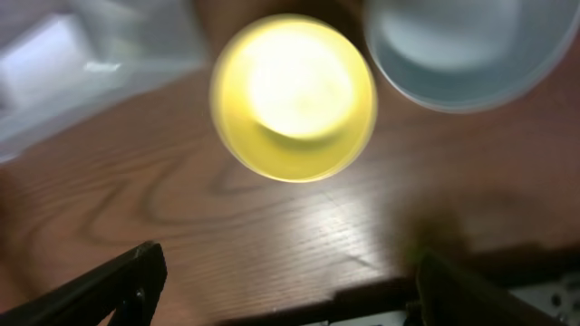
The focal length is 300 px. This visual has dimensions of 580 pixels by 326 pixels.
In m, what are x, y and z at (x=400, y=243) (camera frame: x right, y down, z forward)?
(0.106, 0.077, 0.276)

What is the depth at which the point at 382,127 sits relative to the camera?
0.253 metres

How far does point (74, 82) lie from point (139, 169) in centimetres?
11.1

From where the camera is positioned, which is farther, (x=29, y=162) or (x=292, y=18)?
(x=29, y=162)

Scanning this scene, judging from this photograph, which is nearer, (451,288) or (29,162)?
(451,288)

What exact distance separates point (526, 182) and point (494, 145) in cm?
4.2

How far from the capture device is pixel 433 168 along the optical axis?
253 mm

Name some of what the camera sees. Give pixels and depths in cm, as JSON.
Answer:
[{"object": "pale blue plate", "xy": [471, 49], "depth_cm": 22.4}, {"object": "yellow plate", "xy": [292, 94], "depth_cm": 26.2}]

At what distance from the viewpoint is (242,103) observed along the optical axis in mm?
262

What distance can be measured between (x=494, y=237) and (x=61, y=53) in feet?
1.486

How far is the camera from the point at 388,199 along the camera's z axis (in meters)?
0.268

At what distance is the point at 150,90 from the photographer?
0.291 meters

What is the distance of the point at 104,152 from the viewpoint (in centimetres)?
32.2

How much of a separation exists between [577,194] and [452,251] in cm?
10.4

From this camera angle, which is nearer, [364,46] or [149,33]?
[364,46]

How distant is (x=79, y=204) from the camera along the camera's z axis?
13.72 inches

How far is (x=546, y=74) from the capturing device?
218 millimetres

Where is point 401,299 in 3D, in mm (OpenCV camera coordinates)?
(114, 136, 290)
